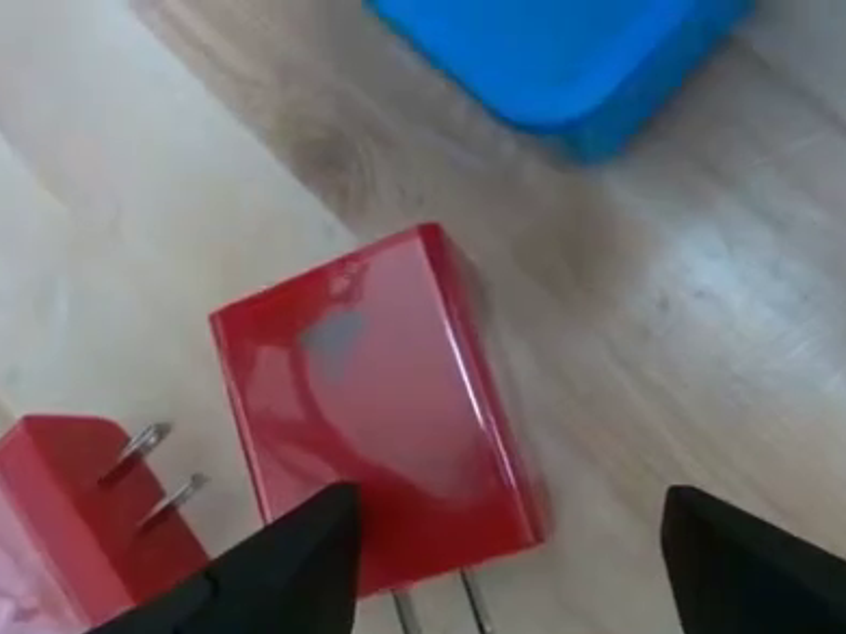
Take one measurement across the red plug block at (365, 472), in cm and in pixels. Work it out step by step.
Actual size ≈ 4.2 cm
Opposite edges: (261, 509), (504, 424)
Size in the image = √((504 - 261)² + (509 - 424)²) = 257 px
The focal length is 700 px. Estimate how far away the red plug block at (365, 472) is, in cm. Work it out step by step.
Depth = focal length × actual size / size in the image = 700 × 4.2 / 257 = 11.4 cm
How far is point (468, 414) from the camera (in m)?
0.106
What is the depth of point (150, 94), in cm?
15.8
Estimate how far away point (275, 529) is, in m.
0.086
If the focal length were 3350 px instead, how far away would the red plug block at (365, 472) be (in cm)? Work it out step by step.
Depth = focal length × actual size / size in the image = 3350 × 4.2 / 257 = 54.7 cm
